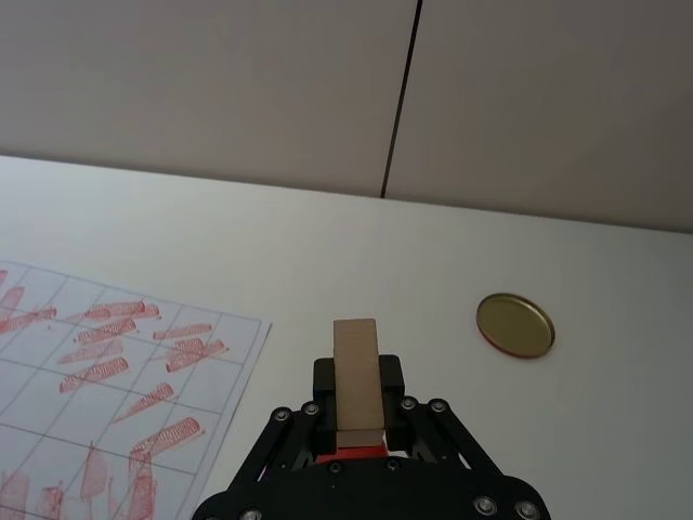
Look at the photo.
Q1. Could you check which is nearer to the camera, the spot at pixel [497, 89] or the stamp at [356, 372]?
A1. The nearer one is the stamp at [356, 372].

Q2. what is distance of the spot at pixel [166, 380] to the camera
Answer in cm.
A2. Somewhere near 29.4 centimeters.

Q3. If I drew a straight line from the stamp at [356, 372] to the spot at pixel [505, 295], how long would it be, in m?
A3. My estimate is 0.267 meters.

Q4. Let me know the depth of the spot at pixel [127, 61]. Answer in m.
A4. Around 0.386 meters.

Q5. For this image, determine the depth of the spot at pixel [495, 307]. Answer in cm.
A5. I'd say 37.7 centimeters.

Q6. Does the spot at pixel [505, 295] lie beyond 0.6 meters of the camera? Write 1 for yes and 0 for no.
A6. 0

